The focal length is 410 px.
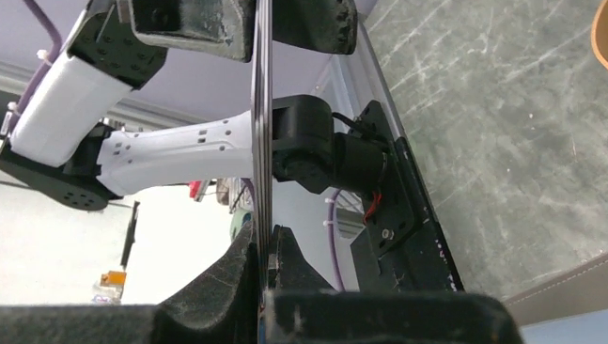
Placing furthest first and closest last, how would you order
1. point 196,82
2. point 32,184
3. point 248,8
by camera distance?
point 196,82
point 32,184
point 248,8

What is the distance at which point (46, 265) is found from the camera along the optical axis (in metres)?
2.642

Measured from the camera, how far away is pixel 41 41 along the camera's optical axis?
0.624m

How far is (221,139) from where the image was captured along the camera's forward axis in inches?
16.38

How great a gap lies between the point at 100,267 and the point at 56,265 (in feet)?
0.892

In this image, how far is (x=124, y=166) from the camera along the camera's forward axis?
16.85 inches

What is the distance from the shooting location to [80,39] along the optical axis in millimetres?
277

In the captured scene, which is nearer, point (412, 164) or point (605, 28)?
point (605, 28)

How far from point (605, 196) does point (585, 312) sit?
0.092m

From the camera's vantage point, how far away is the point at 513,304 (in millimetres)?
243

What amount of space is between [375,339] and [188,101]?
0.754 m

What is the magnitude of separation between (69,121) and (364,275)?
1.103ft

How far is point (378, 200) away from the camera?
0.457 meters

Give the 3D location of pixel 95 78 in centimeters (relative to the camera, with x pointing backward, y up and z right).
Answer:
(-30.8, 7.2, -16.1)

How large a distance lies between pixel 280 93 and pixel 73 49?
1.592 feet

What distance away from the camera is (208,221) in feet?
10.118

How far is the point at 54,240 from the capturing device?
9.079ft

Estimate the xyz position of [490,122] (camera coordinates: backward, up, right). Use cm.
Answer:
(-35.9, 4.2, 16.0)

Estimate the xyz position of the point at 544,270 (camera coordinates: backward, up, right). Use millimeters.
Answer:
(-281, -67, 164)

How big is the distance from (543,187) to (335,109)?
0.379 meters

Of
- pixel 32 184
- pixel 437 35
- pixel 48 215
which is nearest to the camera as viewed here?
pixel 32 184

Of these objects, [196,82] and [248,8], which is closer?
[248,8]

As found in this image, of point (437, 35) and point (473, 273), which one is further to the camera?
point (437, 35)
